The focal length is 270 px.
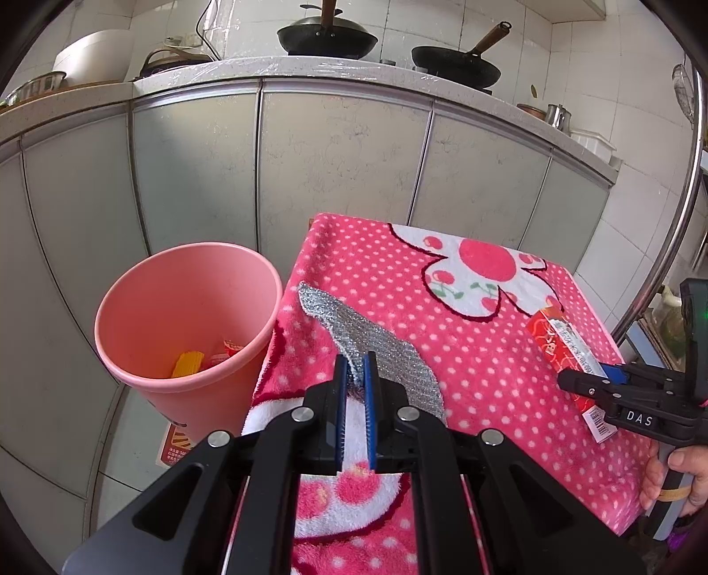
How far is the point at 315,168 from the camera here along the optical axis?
1.897 feet

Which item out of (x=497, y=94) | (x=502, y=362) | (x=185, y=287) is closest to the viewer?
(x=502, y=362)

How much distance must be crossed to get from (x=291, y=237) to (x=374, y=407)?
0.651 meters

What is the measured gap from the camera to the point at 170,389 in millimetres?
163

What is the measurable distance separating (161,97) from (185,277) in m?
0.511

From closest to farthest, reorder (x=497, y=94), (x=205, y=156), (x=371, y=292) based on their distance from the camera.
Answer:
1. (x=371, y=292)
2. (x=205, y=156)
3. (x=497, y=94)

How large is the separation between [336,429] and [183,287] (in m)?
0.350

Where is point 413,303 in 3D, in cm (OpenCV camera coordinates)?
(6.2, 1.2, 28.8)

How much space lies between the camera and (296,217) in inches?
25.62

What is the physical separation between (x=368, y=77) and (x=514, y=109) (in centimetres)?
36.7

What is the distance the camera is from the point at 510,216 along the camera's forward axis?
675 mm

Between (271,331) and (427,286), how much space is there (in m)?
0.185

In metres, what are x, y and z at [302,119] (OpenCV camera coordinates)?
(-0.114, -0.378, 0.503)

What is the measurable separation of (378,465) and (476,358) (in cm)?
20.4

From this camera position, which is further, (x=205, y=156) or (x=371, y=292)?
(x=205, y=156)

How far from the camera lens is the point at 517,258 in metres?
0.398

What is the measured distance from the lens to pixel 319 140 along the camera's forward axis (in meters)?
0.538

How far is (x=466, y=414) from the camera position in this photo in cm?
18.5

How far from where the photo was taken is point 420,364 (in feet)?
0.632

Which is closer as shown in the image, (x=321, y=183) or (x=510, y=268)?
(x=510, y=268)

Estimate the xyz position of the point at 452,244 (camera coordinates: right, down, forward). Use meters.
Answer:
(0.151, -0.073, 0.399)

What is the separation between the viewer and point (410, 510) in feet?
0.405

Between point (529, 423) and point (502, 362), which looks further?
point (502, 362)
